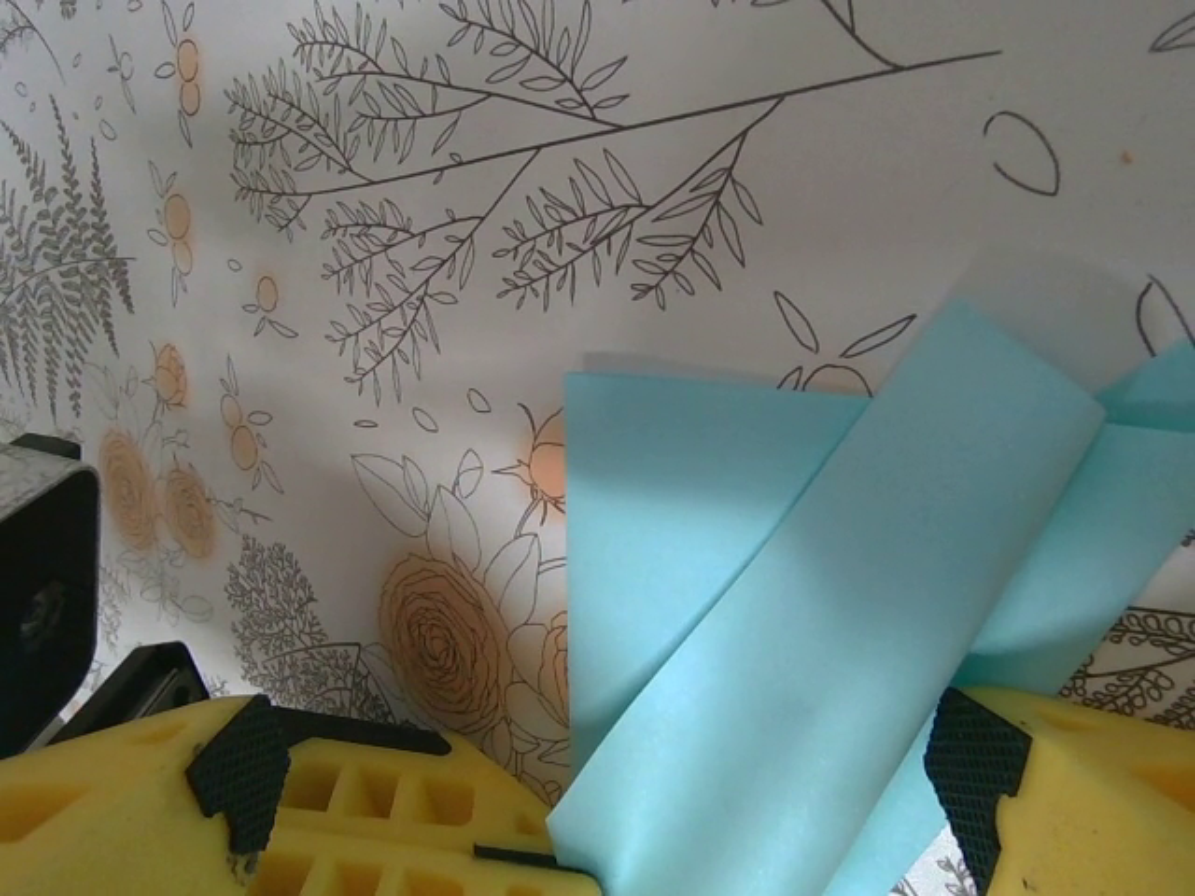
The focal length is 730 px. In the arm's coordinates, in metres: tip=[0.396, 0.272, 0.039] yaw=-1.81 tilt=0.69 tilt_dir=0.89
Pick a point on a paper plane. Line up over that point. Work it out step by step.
Paper plane: pixel (747, 560)
Spot straight below the gripper: (689, 667)
Error right in the picture ≈ 0.007 m
Error up in the picture ≈ 0.016 m
Picture right, in the arm's axes = (cos(yaw), sin(yaw)) = (cos(-1.81), sin(-1.81)) = (-0.237, -0.972)
Picture up, in the arm's axes = (-sin(yaw), cos(yaw)) = (0.972, -0.237)
Move = error right · picture right + error up · picture up = 0.007 · (-0.237, -0.972) + 0.016 · (0.972, -0.237) = (0.014, -0.011) m
Goal = tip + move = (0.396, 0.272) + (0.014, -0.011) = (0.410, 0.261) m
Length of the move = √(0.014² + (-0.011)²) = 0.018 m
Already lined up (within 0.02 m)? 0.018 < 0.02, so yes
